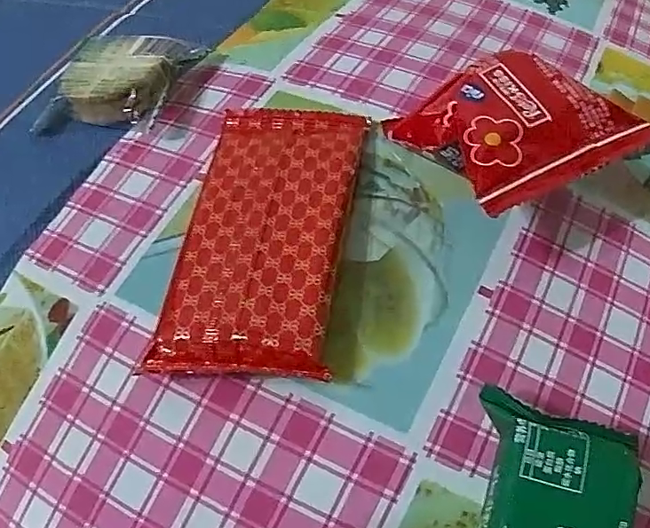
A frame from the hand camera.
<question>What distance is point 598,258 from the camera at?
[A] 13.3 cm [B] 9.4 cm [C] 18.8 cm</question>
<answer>C</answer>
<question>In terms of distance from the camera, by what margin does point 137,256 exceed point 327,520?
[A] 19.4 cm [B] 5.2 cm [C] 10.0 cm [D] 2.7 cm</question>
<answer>B</answer>
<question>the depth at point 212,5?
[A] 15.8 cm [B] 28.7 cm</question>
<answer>B</answer>
